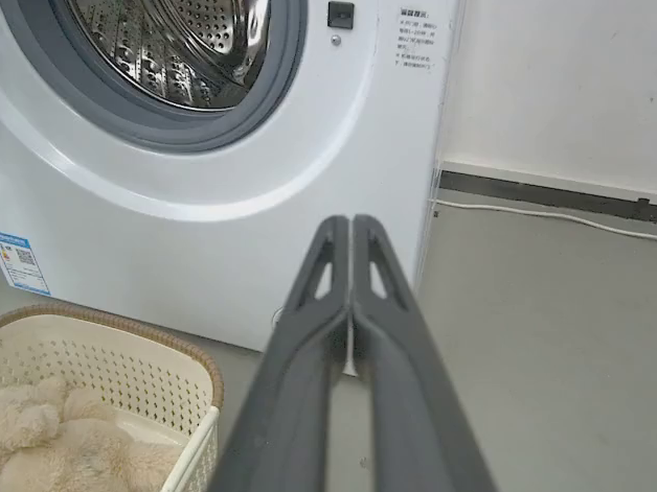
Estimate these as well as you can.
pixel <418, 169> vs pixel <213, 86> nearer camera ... pixel <418, 169>
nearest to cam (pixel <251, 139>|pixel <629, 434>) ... pixel <251, 139>
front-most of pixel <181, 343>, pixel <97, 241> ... pixel <181, 343>
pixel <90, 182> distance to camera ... 620 millimetres
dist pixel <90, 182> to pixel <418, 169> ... 400 millimetres
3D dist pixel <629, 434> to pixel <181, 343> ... 564 millimetres
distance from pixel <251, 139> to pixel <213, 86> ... 88 millimetres
